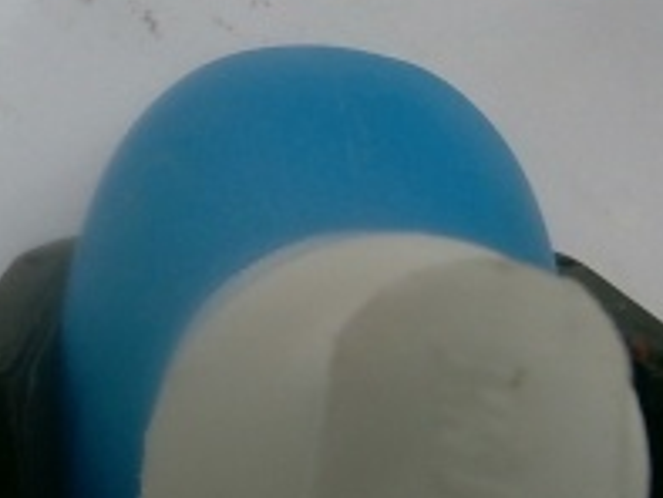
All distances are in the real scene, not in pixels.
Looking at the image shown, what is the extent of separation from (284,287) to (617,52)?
246 mm

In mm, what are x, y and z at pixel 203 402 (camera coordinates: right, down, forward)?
(-7, 8, 37)

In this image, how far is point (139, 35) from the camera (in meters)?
0.219

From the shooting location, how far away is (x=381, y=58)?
0.223 metres

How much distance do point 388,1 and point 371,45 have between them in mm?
15

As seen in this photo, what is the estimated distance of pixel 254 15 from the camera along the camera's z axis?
0.227 m

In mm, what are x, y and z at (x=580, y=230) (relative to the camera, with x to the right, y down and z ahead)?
(80, -6, 255)

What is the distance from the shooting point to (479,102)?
0.245 m

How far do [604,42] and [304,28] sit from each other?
0.099 meters

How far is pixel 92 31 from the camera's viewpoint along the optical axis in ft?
0.710

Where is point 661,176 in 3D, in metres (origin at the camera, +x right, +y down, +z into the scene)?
(0.107, -0.024, 0.260)

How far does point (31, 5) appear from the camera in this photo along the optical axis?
8.34 inches

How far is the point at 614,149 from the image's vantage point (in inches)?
10.09

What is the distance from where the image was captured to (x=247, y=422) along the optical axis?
3.5cm

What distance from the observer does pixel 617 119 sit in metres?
0.256
